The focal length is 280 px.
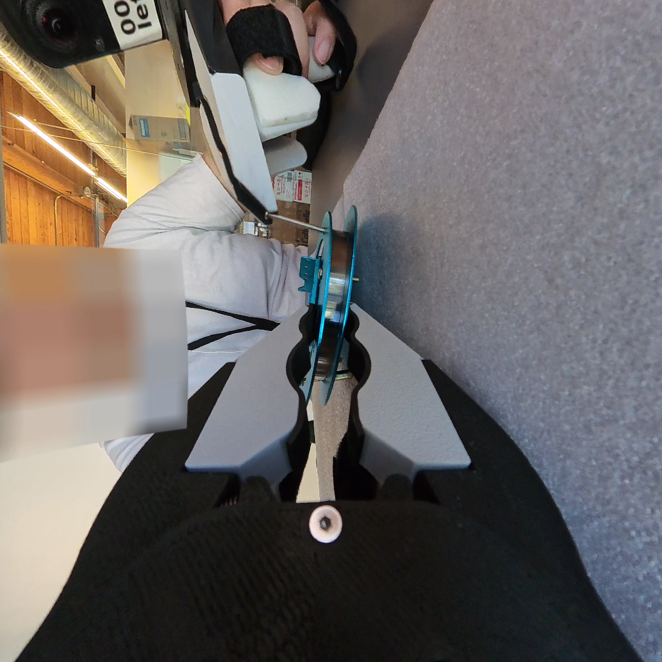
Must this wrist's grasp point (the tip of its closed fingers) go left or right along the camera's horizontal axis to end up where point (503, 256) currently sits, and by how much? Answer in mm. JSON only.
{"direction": "right", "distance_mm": 50}

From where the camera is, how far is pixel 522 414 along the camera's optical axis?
0.071m

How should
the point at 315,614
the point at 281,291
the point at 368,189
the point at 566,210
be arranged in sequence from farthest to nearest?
the point at 281,291, the point at 368,189, the point at 566,210, the point at 315,614

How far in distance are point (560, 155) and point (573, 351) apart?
0.046 metres

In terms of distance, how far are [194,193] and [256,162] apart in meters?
0.349

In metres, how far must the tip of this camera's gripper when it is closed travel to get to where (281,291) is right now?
0.301

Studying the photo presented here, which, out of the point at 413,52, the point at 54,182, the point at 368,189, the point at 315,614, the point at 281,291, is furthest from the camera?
the point at 54,182

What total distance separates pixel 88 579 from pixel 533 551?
0.078m

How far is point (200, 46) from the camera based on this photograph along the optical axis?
5.15 inches

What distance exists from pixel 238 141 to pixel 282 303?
30.2 cm

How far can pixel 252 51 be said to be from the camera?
0.460 feet

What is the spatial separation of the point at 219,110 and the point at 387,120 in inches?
3.44

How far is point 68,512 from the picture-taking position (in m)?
2.149

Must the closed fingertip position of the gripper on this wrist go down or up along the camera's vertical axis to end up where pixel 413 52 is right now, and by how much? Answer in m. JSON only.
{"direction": "up", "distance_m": 0.115}

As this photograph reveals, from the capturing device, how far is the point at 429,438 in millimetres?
70

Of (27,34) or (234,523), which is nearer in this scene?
(234,523)

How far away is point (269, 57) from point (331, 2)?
6.9 cm

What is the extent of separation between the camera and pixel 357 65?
0.673 feet

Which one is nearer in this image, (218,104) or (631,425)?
(631,425)

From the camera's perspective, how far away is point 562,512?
6.1cm

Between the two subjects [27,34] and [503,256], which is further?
[27,34]

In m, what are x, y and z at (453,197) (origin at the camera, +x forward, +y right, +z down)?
(0.099, 0.044, -0.048)

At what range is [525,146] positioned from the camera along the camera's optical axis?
73 millimetres

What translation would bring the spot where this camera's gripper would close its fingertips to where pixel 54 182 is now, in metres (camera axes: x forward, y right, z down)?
(2.862, -3.002, -1.598)

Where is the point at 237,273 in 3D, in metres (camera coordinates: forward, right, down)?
(0.421, -0.142, -0.087)

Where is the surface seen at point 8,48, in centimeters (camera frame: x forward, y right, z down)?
(211.8, -245.7, -215.4)

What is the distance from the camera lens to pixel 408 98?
0.131 metres
